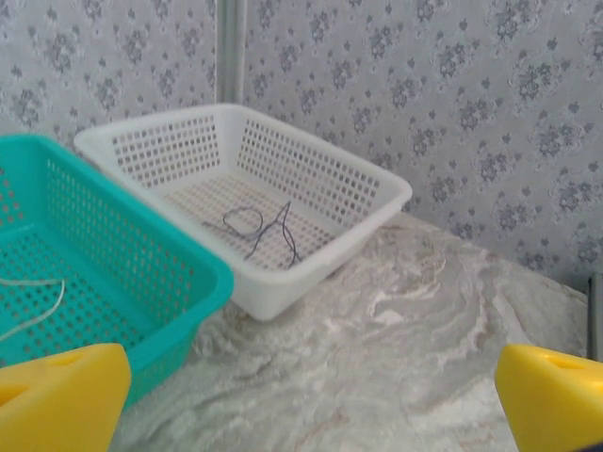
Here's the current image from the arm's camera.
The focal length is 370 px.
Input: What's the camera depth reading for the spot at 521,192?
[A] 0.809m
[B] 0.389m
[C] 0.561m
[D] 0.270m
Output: C
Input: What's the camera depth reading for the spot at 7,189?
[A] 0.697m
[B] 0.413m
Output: B
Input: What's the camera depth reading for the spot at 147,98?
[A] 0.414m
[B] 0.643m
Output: B
